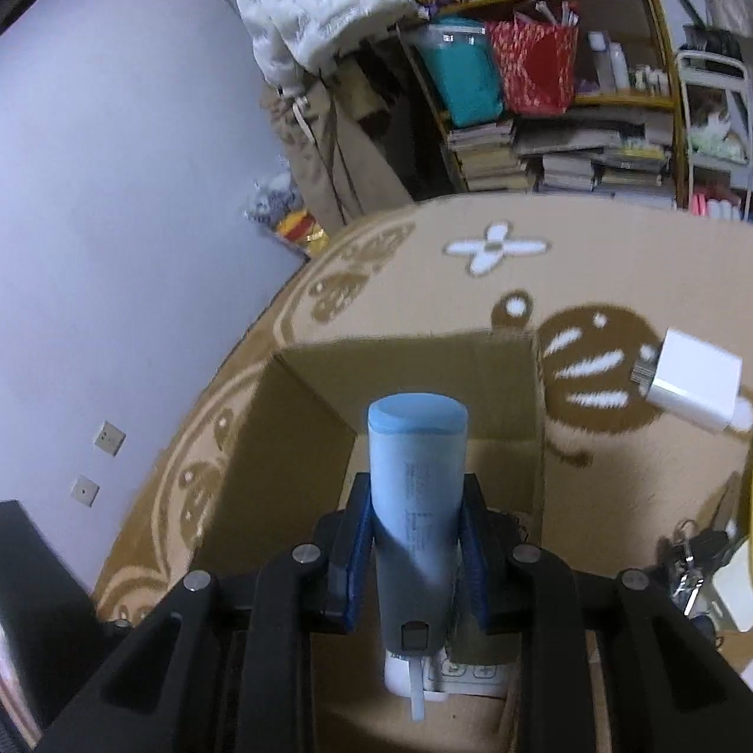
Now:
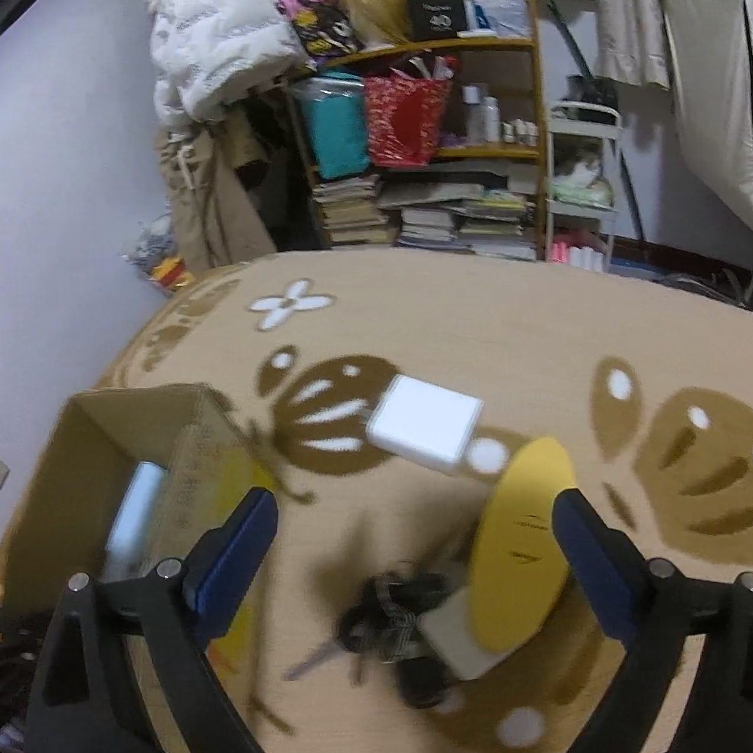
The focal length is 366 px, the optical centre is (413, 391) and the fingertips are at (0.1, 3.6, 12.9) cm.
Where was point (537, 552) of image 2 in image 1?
out of view
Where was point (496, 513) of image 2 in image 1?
out of view
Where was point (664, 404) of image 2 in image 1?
out of view
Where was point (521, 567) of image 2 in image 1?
out of view
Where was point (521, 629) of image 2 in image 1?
out of view
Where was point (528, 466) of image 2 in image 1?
out of view
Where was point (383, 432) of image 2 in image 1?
[664, 387]
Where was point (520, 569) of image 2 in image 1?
out of view
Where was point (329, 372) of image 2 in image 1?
[575, 320]
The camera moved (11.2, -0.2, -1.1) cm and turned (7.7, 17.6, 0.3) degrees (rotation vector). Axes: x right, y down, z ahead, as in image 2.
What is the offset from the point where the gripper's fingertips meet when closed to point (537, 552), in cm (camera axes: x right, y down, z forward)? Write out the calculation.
In image 1: out of view, so can't triangulate
Estimated depth ~ 17.7 cm
Right of the camera ~ 6.8 cm
Down from the camera ~ 8.8 cm
Offset = (right, down, depth) - fingertips = (6.8, 8.8, 17.7) - (0.1, 3.6, 12.9) = (6.7, 5.2, 4.8) cm
Would the fingertips close on that exact spot? no
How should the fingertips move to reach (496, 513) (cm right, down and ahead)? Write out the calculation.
In image 1: out of view, so can't triangulate
Estimated depth ~ 19.9 cm
Right of the camera ~ 4.8 cm
Down from the camera ~ 7.0 cm
Offset = (right, down, depth) - fingertips = (4.8, 7.0, 19.9) - (0.1, 3.6, 12.9) = (4.7, 3.4, 7.0) cm
Would the fingertips close on that exact spot? no
